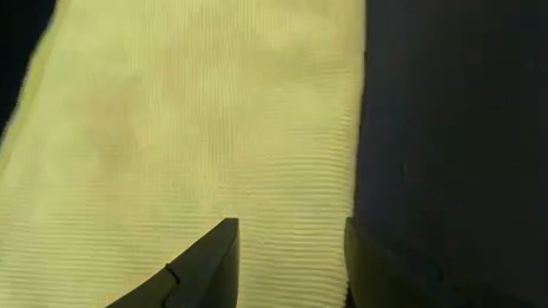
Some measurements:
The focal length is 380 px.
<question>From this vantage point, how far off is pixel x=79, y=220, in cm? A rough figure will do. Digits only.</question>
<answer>15</answer>
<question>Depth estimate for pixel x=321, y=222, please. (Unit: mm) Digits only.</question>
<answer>140</answer>
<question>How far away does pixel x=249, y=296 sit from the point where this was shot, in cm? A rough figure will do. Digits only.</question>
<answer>13</answer>
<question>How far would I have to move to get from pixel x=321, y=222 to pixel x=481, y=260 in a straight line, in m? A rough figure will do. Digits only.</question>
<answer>0.06</answer>
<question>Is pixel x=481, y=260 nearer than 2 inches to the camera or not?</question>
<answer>no</answer>
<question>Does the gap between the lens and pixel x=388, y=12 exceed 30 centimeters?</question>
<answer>no</answer>
